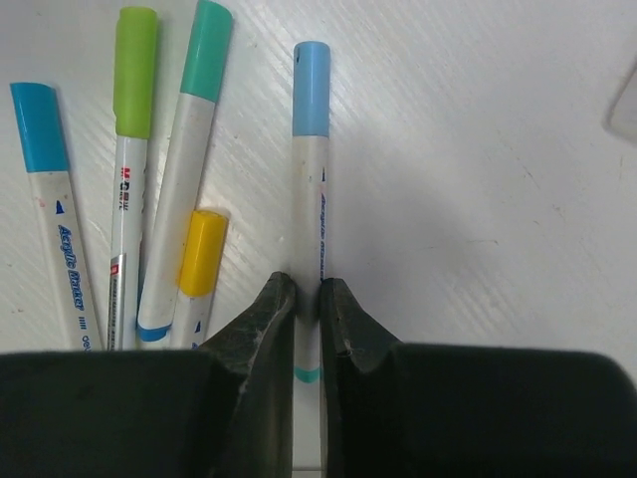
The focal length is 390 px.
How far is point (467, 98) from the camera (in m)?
0.14
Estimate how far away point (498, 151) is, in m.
0.14
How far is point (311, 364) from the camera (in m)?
0.15
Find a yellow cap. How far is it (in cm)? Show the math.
Pixel: (206, 234)
Edge pixels: (195, 296), (210, 212)
Apparent size = sqrt((210 - 195)**2 + (296 - 212)**2) = 85 px
True size ~ 3.2 cm
Depth = focal length * true size / apparent size = 390 * 3.2 / 85 = 14.7 cm
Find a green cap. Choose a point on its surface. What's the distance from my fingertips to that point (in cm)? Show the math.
Where the fingertips would meet: at (309, 285), depth ~ 14.9 cm
Green cap: at (135, 37), depth ~ 12.8 cm
Ahead = object depth - fingertip depth = 12.8 - 14.9 = -2.1 cm
Right of the fingertips ~ -5.7 cm
Down from the fingertips ~ -8.4 cm
Total distance = sqrt(ahead**2 + right**2 + down**2) = sqrt((-2.1)**2 + (-5.7)**2 + (-8.4)**2) = 10.4 cm
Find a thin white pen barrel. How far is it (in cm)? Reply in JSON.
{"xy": [52, 191], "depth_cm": 13.9}
